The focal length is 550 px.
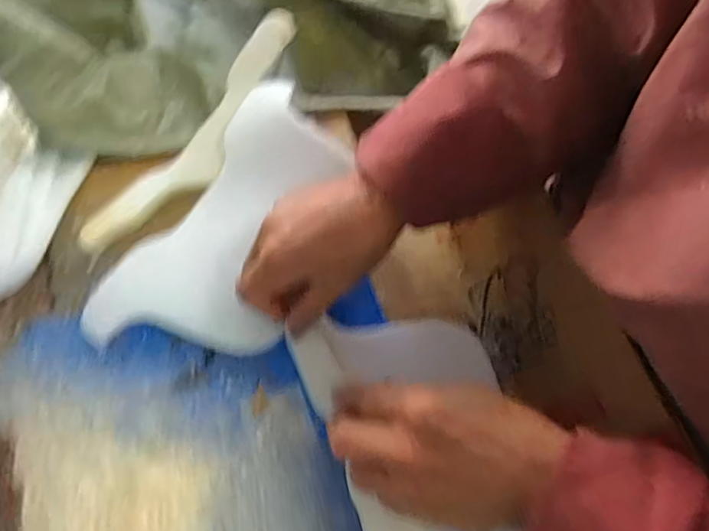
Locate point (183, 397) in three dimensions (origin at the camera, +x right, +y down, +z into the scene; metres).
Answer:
(-0.122, 0.094, 0.396)

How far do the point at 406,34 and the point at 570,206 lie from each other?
48.3cm

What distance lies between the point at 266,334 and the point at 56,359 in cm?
14.7

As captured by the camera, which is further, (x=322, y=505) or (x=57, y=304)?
(x=57, y=304)

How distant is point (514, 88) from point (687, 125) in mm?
101

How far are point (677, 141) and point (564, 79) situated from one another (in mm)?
85

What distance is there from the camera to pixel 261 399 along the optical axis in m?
0.401

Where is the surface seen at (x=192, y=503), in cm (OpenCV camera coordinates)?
(-10.6, 15.7, 36.4)

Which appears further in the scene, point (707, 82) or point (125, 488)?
point (125, 488)

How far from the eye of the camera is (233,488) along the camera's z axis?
1.224 ft

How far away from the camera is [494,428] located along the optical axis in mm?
302

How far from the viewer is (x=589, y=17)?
1.096ft

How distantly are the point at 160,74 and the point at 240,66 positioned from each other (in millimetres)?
102

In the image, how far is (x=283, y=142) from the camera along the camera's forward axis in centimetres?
46.3

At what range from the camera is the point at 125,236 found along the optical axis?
0.439 m

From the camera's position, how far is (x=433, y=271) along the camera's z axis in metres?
0.517

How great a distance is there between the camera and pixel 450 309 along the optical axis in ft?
1.672

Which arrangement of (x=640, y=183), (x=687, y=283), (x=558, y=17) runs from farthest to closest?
(x=558, y=17), (x=640, y=183), (x=687, y=283)

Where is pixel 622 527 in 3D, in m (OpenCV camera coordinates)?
(0.124, 0.122, 0.258)

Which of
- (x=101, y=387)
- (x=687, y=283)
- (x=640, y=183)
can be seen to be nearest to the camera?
(x=687, y=283)

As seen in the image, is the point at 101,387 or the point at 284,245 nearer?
the point at 284,245

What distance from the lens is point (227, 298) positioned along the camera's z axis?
1.370 feet

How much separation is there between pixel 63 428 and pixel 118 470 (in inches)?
1.88
